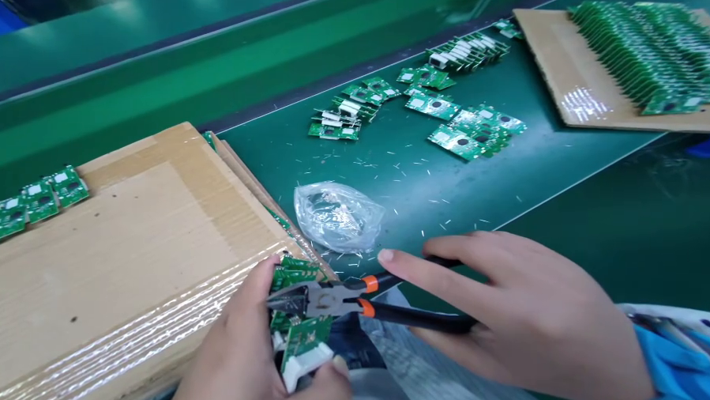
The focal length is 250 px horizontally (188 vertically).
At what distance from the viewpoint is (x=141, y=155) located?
0.258 meters

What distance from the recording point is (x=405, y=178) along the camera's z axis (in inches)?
13.92

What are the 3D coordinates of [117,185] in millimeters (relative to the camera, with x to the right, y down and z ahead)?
(-284, -21, 240)

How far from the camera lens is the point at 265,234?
244 mm

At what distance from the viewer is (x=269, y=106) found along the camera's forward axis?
373 mm

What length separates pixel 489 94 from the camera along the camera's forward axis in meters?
0.438

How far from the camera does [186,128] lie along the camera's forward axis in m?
0.281

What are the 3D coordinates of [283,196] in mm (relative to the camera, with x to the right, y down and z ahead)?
(-94, -7, 315)

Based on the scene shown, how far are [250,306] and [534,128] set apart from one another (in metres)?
0.470

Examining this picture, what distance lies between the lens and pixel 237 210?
249mm

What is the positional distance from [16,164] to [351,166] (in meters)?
0.598

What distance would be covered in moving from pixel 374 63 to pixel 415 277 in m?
0.473

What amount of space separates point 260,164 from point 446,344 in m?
0.296

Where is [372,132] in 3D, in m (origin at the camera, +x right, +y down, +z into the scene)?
(0.023, -0.134, 0.376)

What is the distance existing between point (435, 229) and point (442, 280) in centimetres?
19.2

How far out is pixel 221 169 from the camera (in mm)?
265

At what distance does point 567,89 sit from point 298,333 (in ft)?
1.826

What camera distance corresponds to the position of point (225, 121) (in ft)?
1.152
